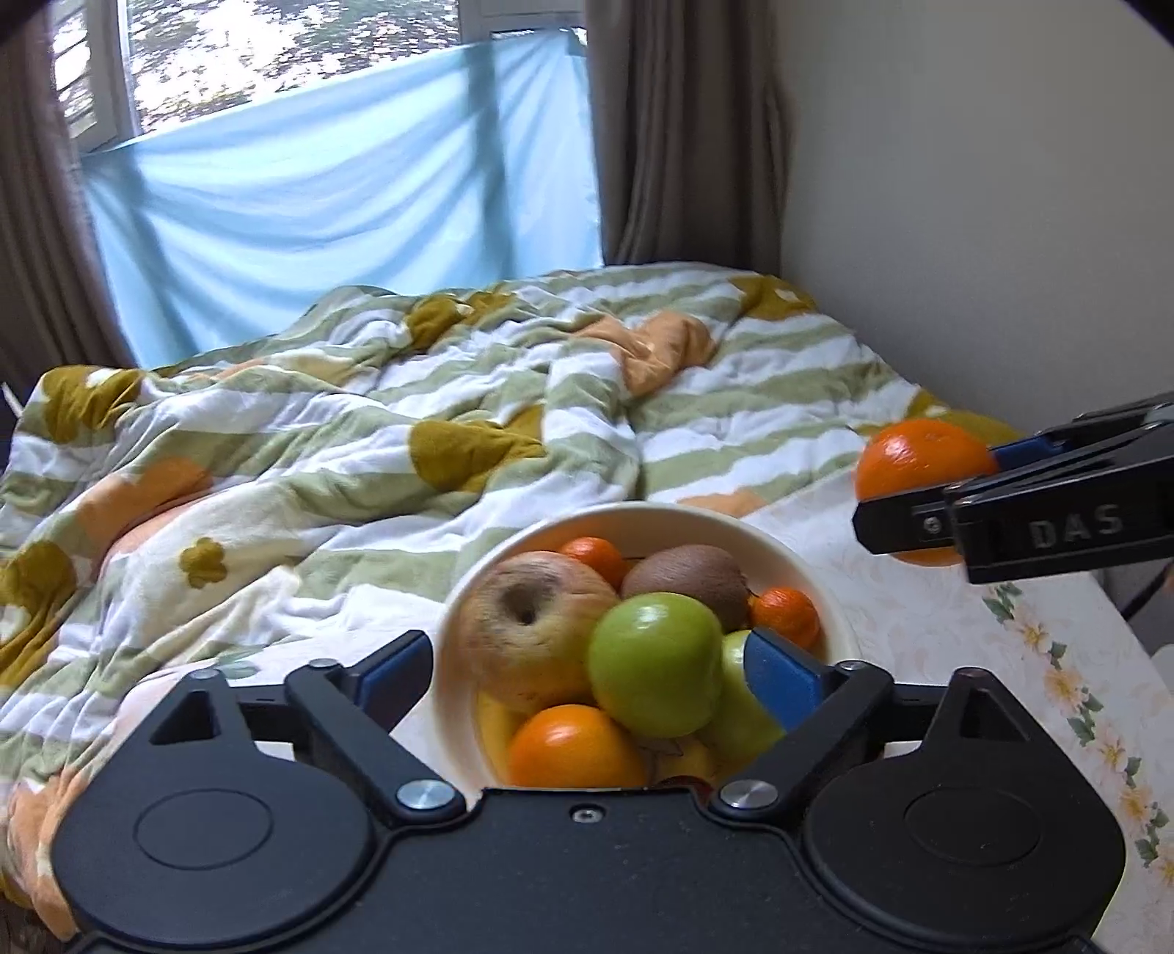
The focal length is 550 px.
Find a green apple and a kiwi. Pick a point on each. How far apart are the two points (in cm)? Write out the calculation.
Green apple: pixel (653, 664), depth ≈ 17.5 cm
Kiwi: pixel (690, 576), depth ≈ 24.7 cm
Offset across the image ≈ 3.3 cm
Depth offset = 24.7 - 17.5 = 7.2 cm
Straight-line distance = sqrt(offset across the image^2 + depth offset^2) = sqrt(3.3^2 + 7.2^2) = 7.9 cm
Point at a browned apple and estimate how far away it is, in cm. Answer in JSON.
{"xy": [536, 624], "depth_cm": 21.1}
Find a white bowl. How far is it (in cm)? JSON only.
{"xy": [783, 565], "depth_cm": 26.5}
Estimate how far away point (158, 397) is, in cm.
65.6
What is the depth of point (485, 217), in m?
1.22
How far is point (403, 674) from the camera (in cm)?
12.5
